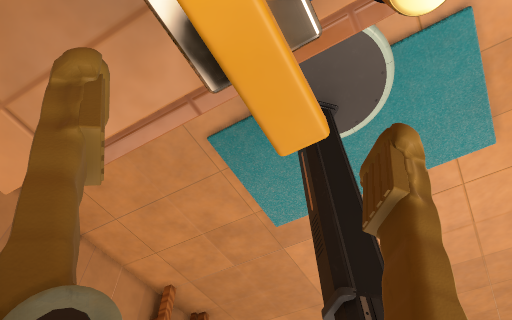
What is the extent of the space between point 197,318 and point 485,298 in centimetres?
177.1

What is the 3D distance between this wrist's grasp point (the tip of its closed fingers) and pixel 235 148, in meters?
1.272

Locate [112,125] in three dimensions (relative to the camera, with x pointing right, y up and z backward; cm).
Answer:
(-10.8, 2.6, -26.4)

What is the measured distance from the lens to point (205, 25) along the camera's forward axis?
7.6 cm

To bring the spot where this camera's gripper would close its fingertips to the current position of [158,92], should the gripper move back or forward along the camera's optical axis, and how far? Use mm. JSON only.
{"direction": "forward", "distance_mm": 113}

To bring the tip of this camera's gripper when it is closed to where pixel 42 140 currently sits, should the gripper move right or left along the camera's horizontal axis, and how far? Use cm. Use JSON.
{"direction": "left", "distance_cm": 4.8}

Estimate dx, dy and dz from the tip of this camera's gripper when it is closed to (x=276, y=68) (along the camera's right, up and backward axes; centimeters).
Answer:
(0.8, 0.6, 5.3)

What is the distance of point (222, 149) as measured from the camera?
140.6 centimetres

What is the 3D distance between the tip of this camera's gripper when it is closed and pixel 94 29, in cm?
14.7

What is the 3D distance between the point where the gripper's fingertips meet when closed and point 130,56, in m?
0.137

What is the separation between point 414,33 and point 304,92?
1233 millimetres

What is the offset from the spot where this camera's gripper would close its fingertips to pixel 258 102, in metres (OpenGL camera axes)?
(0.003, -0.001, 0.047)

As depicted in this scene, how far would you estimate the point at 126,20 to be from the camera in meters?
0.218

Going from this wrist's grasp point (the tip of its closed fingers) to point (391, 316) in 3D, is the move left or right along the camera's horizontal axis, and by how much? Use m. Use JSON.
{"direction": "right", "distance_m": 0.036}

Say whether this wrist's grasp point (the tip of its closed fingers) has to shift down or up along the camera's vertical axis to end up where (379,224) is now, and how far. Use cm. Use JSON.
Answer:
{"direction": "down", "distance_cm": 3.7}

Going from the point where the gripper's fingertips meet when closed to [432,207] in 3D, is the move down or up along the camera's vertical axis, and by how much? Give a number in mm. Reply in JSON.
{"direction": "down", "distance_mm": 30}

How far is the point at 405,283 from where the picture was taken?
87 mm

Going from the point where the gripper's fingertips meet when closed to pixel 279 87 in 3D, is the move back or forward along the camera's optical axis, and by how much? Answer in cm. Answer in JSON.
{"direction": "back", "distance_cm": 5.0}

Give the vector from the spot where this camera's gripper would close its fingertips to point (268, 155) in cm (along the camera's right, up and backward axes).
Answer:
(5.4, 0.3, -129.1)

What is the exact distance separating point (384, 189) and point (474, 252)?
2.127 meters
